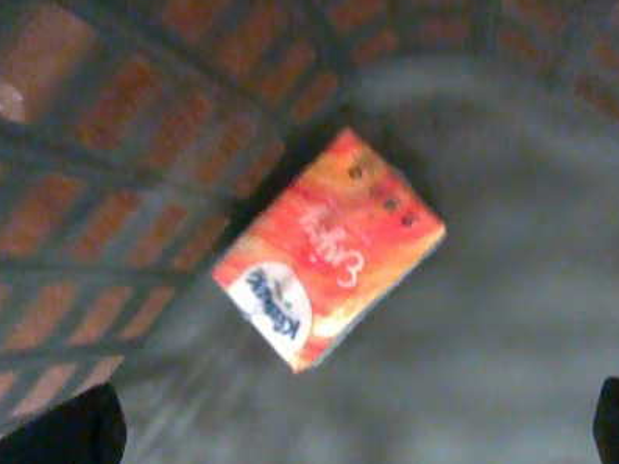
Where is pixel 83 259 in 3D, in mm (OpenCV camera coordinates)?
(-71, 9, 170)

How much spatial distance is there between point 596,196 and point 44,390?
0.214m

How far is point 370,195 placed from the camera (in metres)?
0.183

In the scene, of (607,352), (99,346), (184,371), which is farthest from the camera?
(184,371)

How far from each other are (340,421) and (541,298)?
9.3 centimetres

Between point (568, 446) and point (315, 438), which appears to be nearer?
point (568, 446)

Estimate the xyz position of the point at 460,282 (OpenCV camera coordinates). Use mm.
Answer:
(58, 19, 188)

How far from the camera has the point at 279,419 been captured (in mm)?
213

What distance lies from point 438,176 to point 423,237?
0.028 meters

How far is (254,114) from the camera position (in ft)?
0.592

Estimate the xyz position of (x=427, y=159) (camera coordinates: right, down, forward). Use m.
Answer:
(0.047, -0.028, 0.194)

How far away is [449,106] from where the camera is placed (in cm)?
19.2

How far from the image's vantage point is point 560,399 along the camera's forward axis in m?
0.173

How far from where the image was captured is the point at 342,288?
0.593ft

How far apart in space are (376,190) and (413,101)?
43 mm

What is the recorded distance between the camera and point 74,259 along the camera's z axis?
0.167 meters

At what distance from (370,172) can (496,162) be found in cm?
4.9

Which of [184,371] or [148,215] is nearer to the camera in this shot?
[148,215]

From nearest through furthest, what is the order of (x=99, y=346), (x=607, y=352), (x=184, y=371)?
(x=607, y=352)
(x=99, y=346)
(x=184, y=371)

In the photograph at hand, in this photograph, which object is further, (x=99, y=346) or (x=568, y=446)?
(x=99, y=346)

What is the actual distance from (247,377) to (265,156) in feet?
0.308

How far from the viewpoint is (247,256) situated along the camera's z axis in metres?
0.198

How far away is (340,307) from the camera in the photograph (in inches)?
7.11
